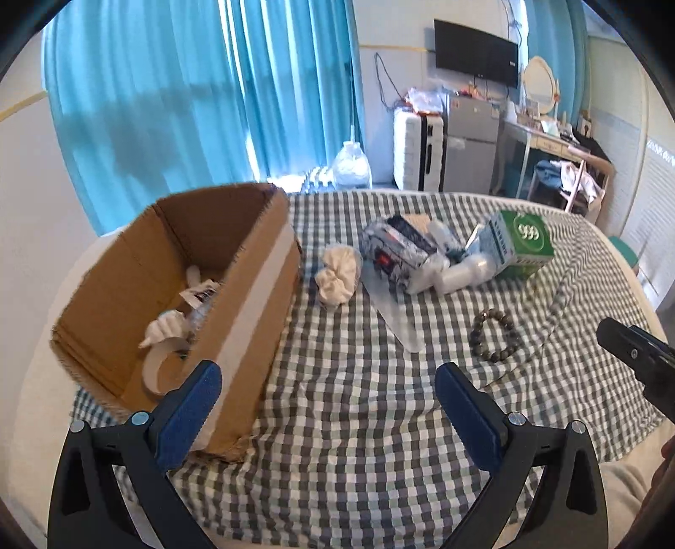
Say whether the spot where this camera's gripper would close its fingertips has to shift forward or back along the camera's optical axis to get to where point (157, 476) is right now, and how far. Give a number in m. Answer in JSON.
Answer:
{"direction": "back", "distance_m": 0.092}

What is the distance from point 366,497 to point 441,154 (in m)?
1.746

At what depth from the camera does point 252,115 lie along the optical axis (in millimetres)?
1632

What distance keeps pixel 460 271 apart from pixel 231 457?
335mm

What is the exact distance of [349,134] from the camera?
173.8cm

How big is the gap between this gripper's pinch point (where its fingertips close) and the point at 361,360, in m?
0.156

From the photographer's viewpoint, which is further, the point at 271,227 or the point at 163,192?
the point at 163,192

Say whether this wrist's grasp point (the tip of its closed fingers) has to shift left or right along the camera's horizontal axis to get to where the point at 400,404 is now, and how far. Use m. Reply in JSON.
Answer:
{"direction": "right", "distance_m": 0.071}

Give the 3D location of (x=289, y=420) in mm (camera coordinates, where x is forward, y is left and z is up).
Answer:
(228, 37, -128)

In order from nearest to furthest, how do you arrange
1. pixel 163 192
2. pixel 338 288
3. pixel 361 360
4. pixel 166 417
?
pixel 166 417 → pixel 361 360 → pixel 338 288 → pixel 163 192

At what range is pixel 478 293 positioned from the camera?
1.030 ft

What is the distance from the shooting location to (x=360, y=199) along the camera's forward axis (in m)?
0.461

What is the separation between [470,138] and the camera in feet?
4.200

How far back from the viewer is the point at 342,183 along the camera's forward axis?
1486 mm

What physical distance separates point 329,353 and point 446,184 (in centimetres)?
168.9

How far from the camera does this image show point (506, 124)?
1.297 metres

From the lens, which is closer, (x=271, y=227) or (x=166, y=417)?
(x=166, y=417)

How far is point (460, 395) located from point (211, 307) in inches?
5.89

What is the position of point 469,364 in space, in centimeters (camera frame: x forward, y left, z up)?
(25.4, -16.1, -8.6)

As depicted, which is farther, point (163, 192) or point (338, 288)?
point (163, 192)

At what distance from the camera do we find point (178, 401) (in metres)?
0.070

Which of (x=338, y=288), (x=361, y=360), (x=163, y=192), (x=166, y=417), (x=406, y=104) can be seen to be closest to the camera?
(x=166, y=417)

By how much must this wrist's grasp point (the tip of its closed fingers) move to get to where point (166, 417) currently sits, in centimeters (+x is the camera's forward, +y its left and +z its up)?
(-6.9, 5.0, -0.5)

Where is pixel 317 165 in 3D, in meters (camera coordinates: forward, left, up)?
(1.975, 0.083, 1.013)

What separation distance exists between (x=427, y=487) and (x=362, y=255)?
0.317 meters

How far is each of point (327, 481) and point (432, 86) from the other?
2.126 m

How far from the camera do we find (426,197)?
434 mm
